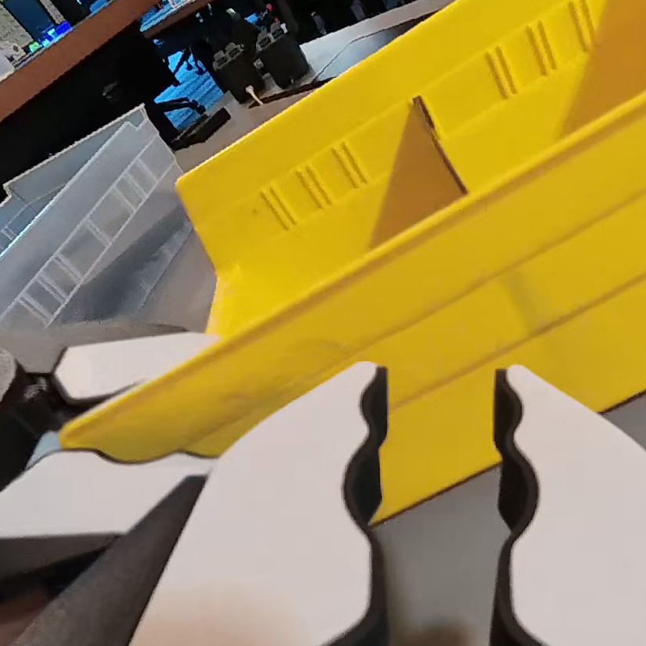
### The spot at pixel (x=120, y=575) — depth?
8.1cm.

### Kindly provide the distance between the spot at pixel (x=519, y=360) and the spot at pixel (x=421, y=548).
My estimate is 8.5cm.

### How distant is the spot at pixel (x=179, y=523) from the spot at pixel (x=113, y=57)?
It's about 104.7cm.

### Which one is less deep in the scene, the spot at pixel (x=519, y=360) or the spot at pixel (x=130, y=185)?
The spot at pixel (x=519, y=360), by the look of it.

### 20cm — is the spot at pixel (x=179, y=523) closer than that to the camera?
yes

